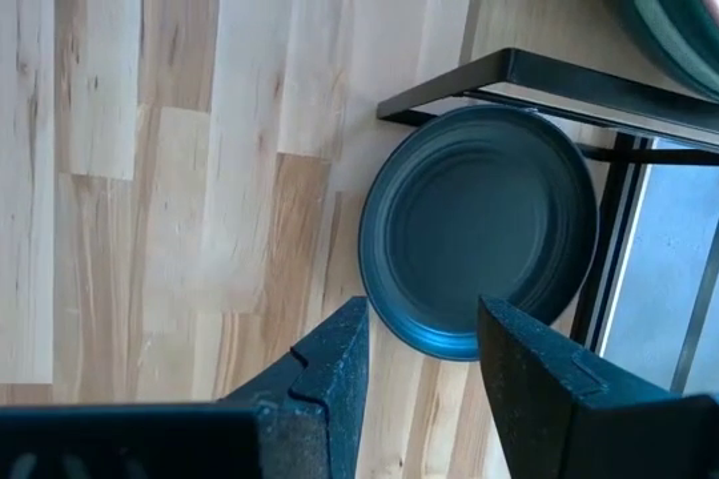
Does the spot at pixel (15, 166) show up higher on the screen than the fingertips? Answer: Yes.
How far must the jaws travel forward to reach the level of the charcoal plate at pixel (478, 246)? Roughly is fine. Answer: Approx. 9 in.
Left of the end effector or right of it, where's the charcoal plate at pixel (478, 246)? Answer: From what I can see, right.
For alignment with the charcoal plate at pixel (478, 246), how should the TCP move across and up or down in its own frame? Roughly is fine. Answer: The gripper should go 3 in to the right and 3 in down.
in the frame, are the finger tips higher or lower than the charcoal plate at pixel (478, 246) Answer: In the frame, the finger tips appear lower than the charcoal plate at pixel (478, 246).
